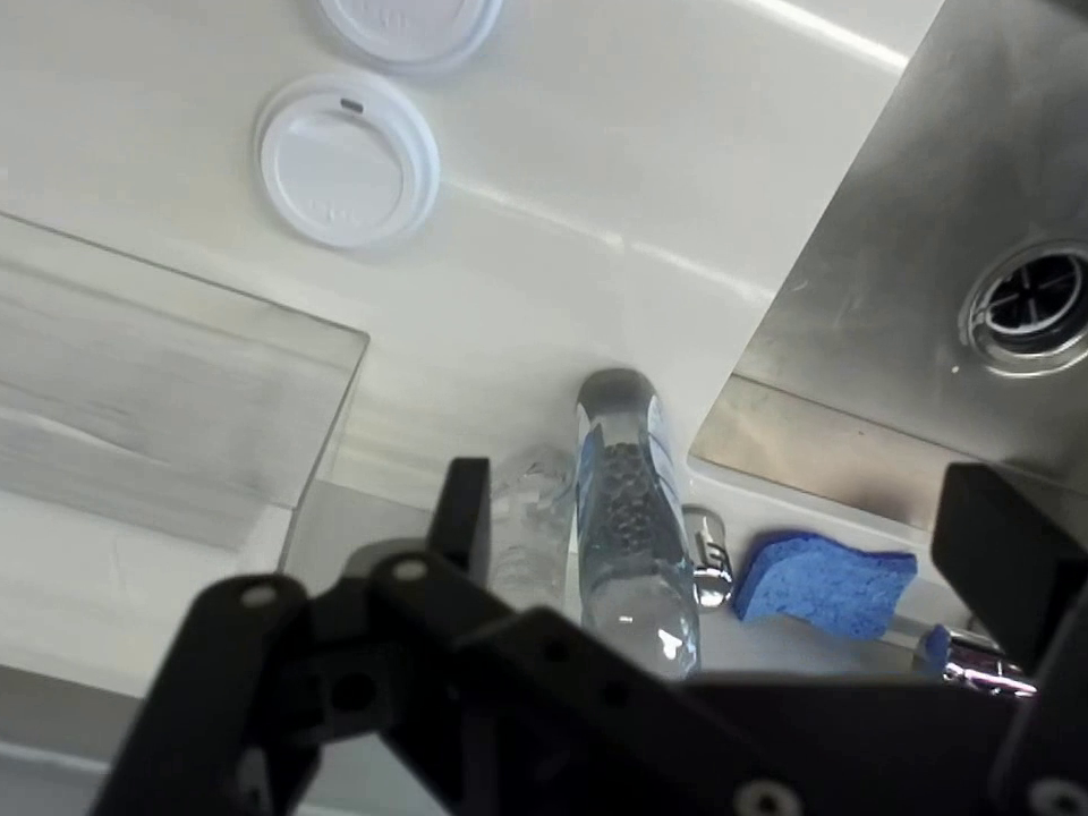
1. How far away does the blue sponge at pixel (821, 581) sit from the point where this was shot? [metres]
About 0.555 m.
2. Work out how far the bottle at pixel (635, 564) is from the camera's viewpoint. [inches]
That's 14.1 in.
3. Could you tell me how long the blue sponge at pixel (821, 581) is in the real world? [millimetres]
It's 107 mm long.
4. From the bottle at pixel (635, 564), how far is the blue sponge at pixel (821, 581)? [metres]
Around 0.248 m, point to point.
